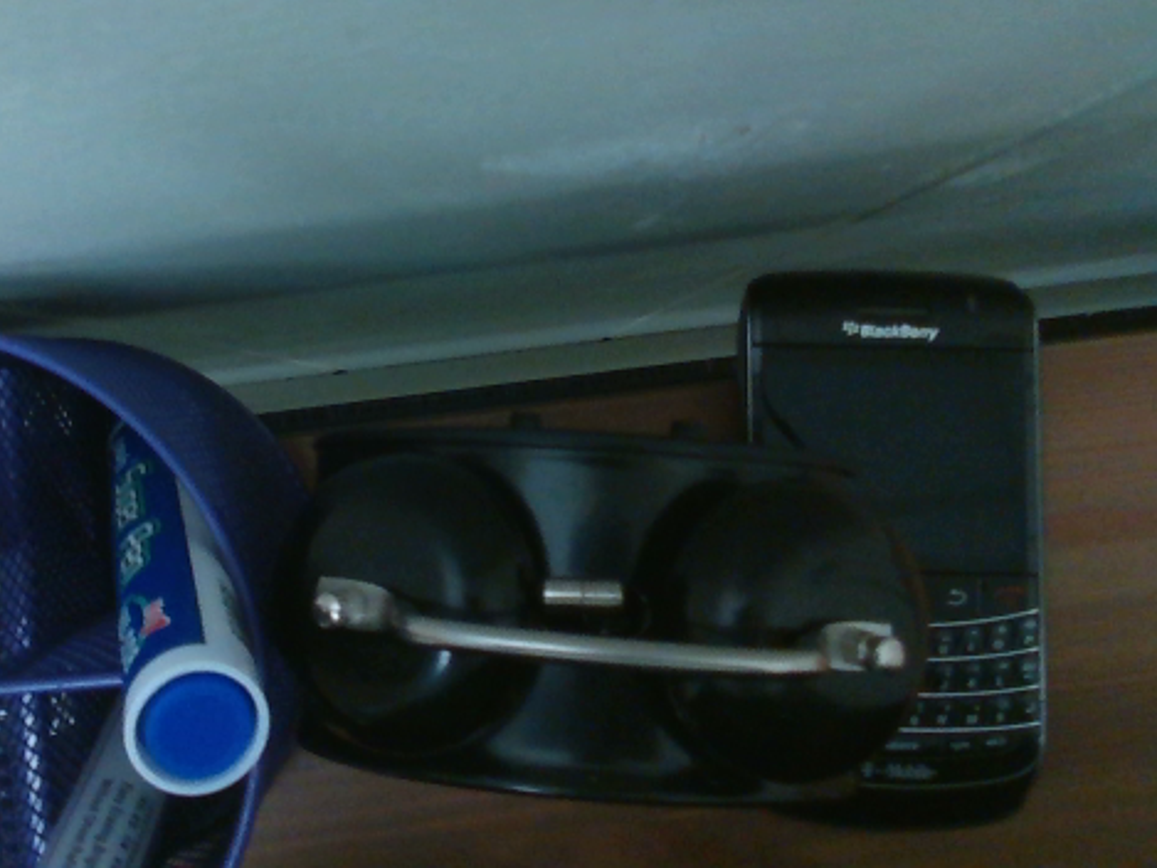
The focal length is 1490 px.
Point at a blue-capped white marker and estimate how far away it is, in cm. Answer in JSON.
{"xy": [193, 694], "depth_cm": 17.7}
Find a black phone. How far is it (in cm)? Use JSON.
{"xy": [896, 376], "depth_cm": 29.4}
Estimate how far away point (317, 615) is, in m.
0.199
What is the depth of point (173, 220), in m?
0.203
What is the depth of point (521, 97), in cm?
15.1
